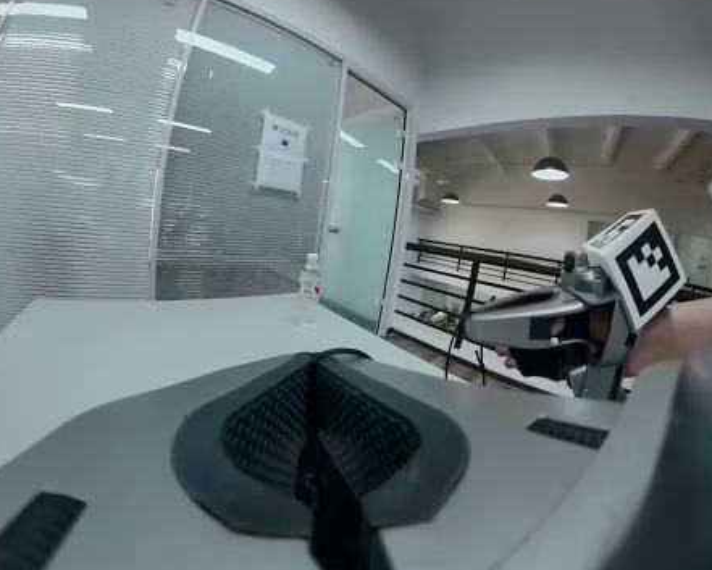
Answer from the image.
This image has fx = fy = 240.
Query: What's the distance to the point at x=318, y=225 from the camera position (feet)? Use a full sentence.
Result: From the viewpoint of this photo, the point at x=318, y=225 is 5.4 ft away.
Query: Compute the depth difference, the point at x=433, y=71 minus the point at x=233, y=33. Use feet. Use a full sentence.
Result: Subtracting the depth of the point at x=233, y=33 from that of the point at x=433, y=71 gives 3.8 ft.
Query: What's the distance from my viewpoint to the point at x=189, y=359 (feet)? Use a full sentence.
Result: The camera's distance to the point at x=189, y=359 comes out to 1.5 ft.
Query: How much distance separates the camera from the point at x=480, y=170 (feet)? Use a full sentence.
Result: The point at x=480, y=170 has a depth from the camera of 14.5 ft.
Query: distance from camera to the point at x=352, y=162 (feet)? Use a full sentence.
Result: Along the camera's viewing axis, the point at x=352, y=162 is 6.2 ft out.
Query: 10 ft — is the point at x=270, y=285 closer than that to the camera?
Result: yes
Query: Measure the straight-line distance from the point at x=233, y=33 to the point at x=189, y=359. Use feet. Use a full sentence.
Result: Measured in 3D, the distance from the point at x=233, y=33 to the point at x=189, y=359 is 5.4 ft.
